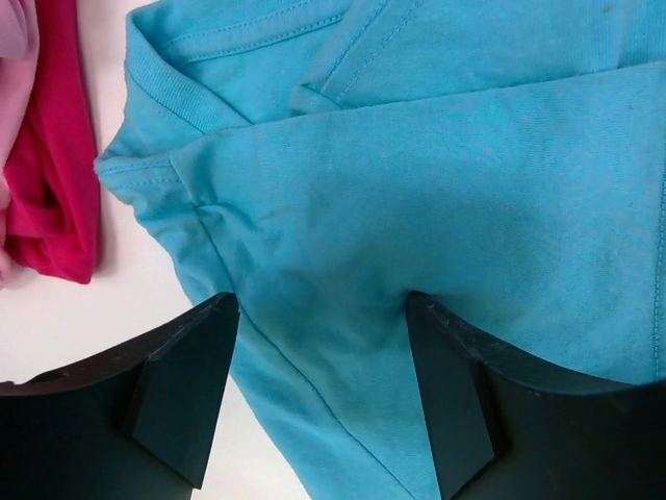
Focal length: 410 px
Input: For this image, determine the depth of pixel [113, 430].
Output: About 7.0 centimetres.
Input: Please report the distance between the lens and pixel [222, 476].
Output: About 22.5 centimetres.
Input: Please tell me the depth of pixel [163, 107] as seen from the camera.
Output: About 16.0 centimetres.
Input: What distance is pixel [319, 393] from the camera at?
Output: About 16.8 centimetres.
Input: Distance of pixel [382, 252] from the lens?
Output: About 14.6 centimetres.
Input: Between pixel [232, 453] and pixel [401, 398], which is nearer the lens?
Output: Pixel [401, 398].
